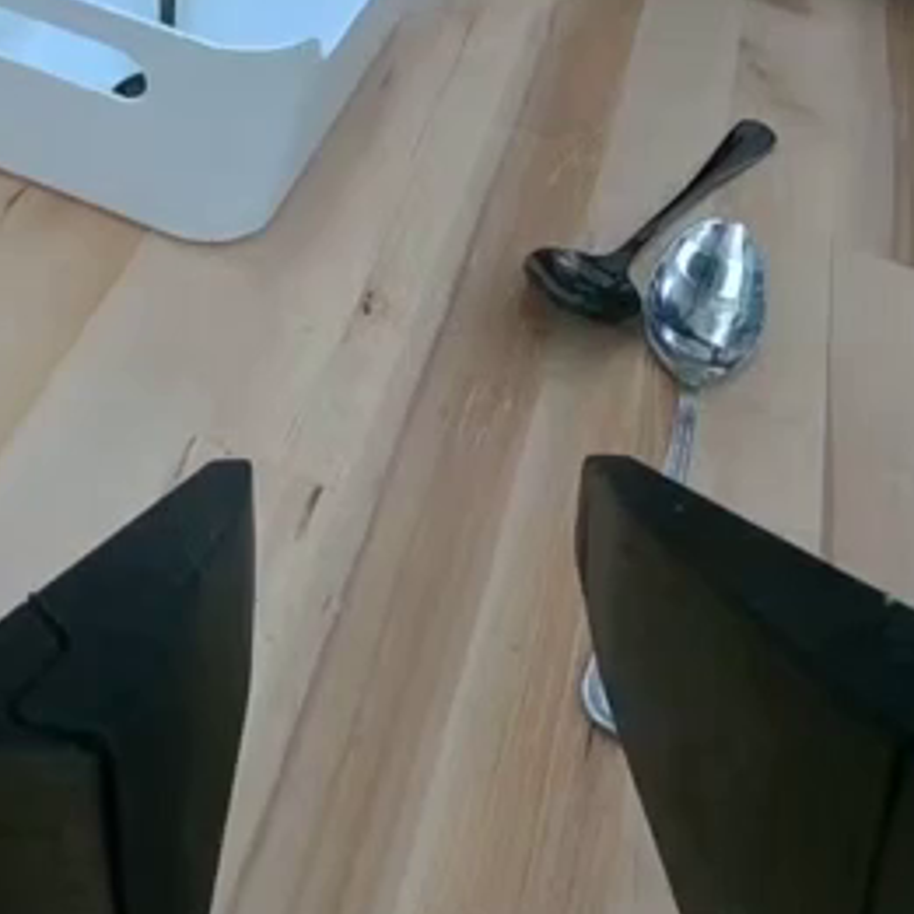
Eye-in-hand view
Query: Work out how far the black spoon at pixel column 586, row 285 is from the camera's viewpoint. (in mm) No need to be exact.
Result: Around 361 mm.
